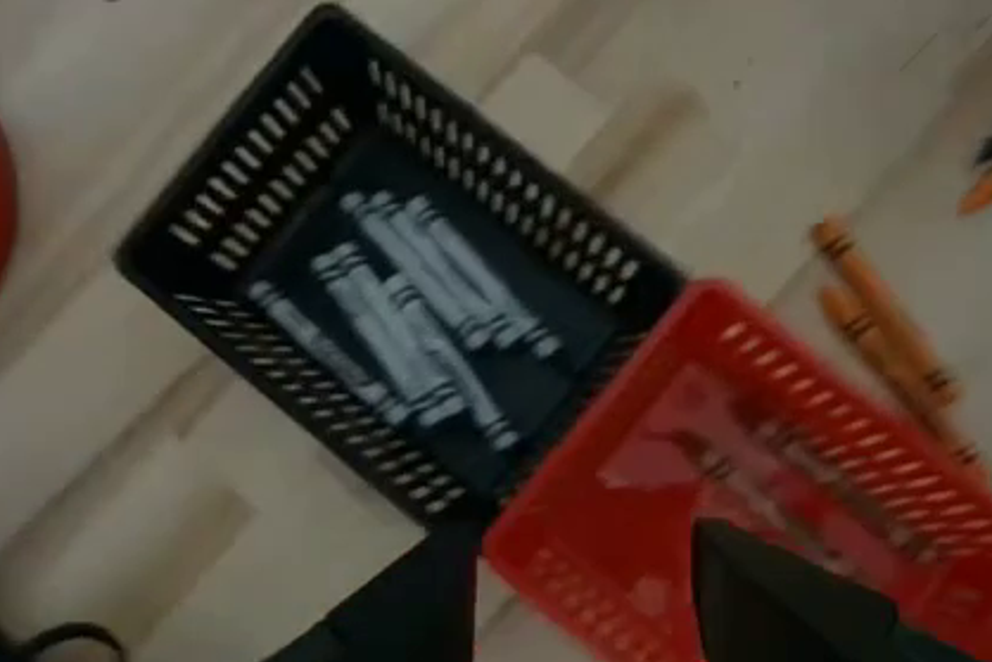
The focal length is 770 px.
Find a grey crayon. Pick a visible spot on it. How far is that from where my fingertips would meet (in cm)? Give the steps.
Where the fingertips would meet: pixel (597, 563), depth ≈ 11.0 cm
Grey crayon: pixel (316, 342), depth ≈ 28.4 cm
Ahead = object depth − fingertip depth = 28.4 − 11.0 = 17.4 cm
Right of the fingertips ≈ -8.7 cm
Down from the fingertips ≈ -5.1 cm
Straight-line distance = √(ahead² + right² + down²) = √(17.4² + (-8.7)² + (-5.1)²) = 20.1 cm
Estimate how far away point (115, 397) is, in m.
0.296
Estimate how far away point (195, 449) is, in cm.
29.4
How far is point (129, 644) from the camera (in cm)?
29.0
